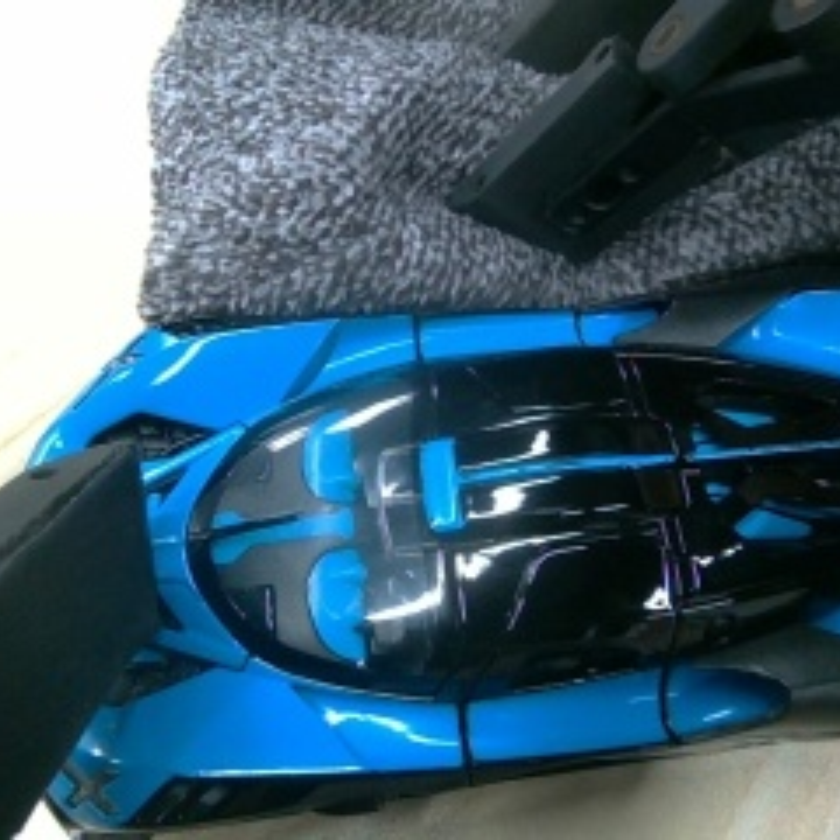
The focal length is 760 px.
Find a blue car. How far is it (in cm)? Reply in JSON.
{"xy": [523, 523], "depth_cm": 8.5}
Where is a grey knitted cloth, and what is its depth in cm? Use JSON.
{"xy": [334, 103], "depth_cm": 11.7}
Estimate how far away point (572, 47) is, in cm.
12.9
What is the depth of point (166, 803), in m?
0.079
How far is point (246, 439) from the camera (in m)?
0.100
